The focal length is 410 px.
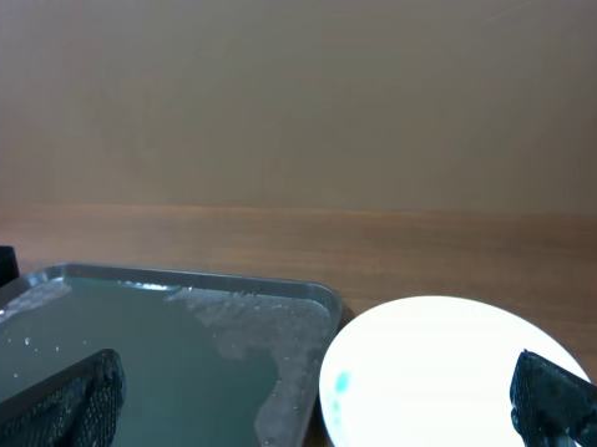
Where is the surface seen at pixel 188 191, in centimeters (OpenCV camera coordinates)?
(-18.6, -5.6, 70.2)

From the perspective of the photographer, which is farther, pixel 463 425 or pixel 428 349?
pixel 428 349

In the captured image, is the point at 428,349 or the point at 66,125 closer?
the point at 428,349

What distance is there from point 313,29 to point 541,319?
440mm

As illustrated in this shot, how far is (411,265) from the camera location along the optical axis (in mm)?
475

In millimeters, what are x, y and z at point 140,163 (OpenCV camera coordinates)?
(-268, -102, 701)

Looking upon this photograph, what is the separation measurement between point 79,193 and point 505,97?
2.394 ft

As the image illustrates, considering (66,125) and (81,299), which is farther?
(66,125)

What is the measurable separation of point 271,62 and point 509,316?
443 mm

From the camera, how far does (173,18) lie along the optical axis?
576mm

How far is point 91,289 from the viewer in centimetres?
49.2

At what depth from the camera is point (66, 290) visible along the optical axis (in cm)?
49.5

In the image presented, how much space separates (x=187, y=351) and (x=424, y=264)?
27.9 centimetres

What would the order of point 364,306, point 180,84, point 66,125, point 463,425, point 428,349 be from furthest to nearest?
point 66,125 > point 180,84 > point 364,306 > point 428,349 > point 463,425

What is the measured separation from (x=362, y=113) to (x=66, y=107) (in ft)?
1.61

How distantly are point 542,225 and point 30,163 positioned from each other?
86.3 cm

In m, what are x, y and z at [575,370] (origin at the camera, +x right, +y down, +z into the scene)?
(0.198, 0.105, 0.278)

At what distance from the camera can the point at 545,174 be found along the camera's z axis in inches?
21.31

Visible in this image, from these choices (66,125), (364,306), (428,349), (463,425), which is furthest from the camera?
(66,125)

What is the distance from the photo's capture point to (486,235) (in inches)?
20.48

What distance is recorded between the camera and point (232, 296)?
1.471 feet

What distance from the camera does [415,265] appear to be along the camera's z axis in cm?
47.4

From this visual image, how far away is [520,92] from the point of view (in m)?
0.51
